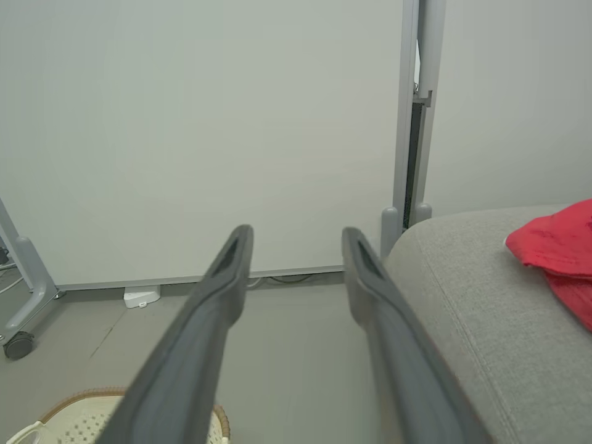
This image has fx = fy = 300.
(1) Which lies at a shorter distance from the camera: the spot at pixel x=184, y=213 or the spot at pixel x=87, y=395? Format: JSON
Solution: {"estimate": "spot at pixel x=87, y=395"}
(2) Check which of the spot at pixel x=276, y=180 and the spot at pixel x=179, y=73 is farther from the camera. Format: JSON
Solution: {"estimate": "spot at pixel x=276, y=180"}
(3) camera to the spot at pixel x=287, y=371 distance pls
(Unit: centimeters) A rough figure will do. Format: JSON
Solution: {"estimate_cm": 63}
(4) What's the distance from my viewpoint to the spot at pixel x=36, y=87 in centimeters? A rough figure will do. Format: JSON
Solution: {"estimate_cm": 60}
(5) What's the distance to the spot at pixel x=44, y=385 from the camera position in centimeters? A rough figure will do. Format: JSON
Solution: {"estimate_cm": 65}
